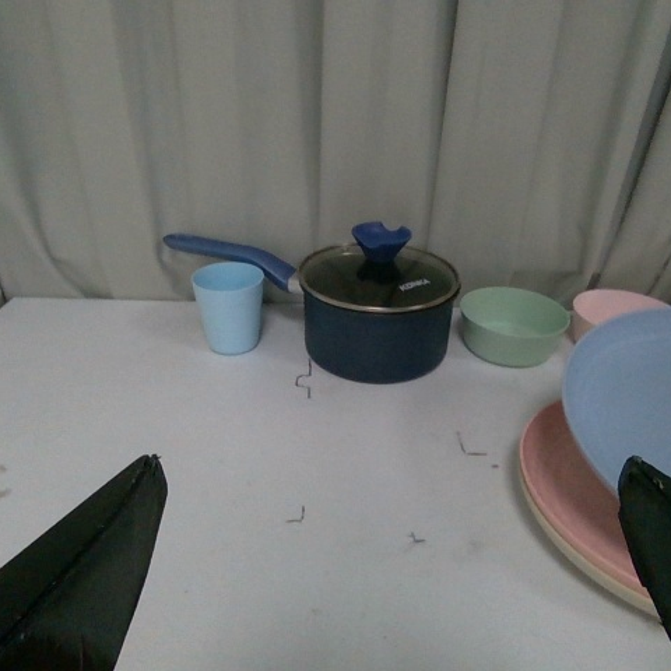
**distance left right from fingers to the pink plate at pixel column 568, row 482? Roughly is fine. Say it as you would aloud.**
Right one hundred seventy-eight millimetres.

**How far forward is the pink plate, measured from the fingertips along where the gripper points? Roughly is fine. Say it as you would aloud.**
Two hundred forty-four millimetres.

